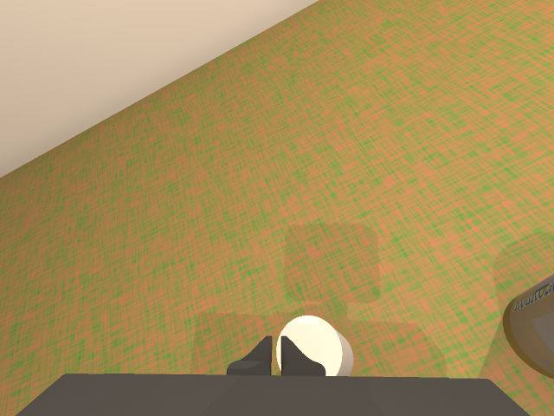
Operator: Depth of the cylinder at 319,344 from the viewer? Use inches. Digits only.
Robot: 7.1
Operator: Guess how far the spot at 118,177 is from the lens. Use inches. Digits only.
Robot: 17.5
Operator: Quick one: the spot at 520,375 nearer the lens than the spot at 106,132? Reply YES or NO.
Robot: YES
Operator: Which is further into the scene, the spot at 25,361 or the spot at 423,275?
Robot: spot at 25,361
